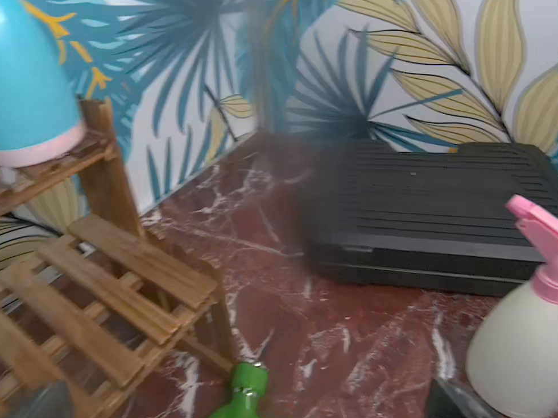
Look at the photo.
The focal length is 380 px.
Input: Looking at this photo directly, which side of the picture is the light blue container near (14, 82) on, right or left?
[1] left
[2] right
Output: [1]
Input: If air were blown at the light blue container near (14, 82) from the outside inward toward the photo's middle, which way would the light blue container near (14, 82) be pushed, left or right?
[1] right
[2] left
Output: [1]
